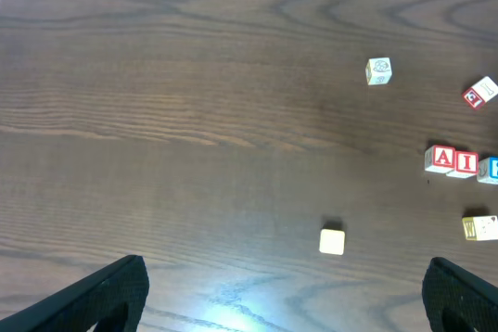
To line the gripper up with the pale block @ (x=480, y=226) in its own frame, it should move 10.1 in to the right and 6.6 in down.
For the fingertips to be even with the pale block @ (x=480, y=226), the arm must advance 9.5 in.
